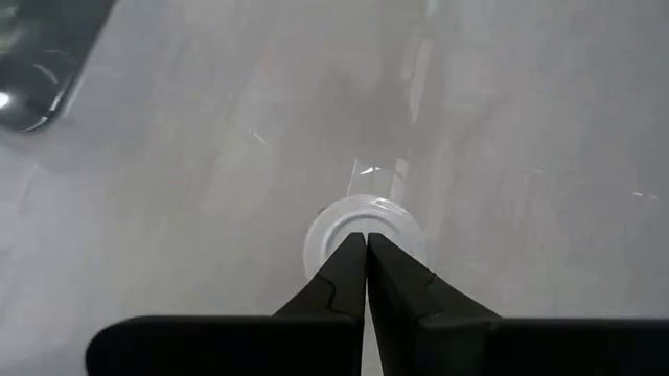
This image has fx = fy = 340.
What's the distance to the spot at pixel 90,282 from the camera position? In this image, the depth of the spot at pixel 90,282 is roughly 21.8 centimeters.
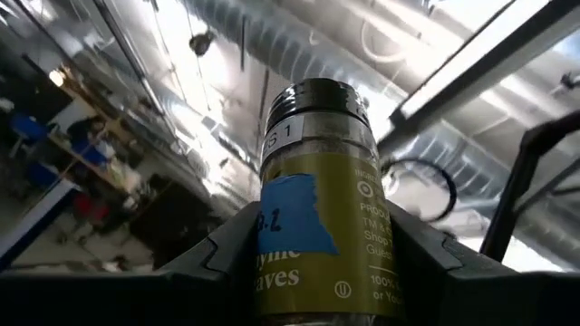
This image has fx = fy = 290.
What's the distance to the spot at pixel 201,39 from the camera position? In this image, the depth of the spot at pixel 201,39 is roughly 359.6 centimeters.
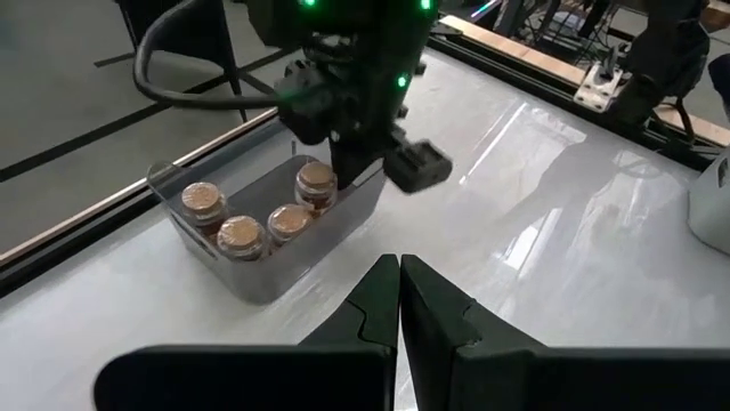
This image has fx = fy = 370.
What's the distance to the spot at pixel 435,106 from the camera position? In this image, the depth of the spot at pixel 435,106 is roughly 56.3 centimeters.
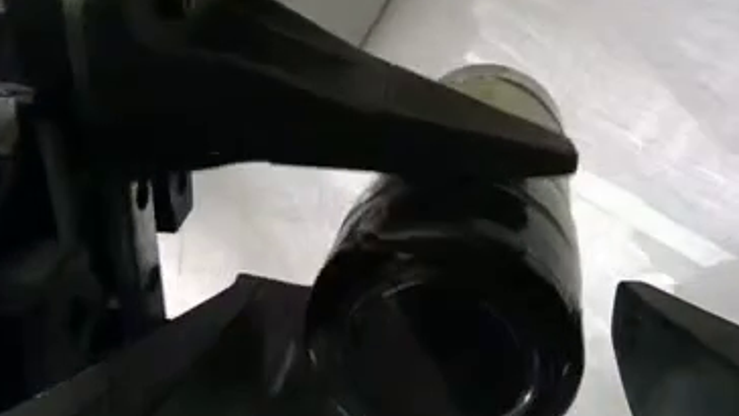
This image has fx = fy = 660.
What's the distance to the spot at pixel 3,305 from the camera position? In this image, the depth of the spot at pixel 3,305 is roughly 10.4 centimeters.
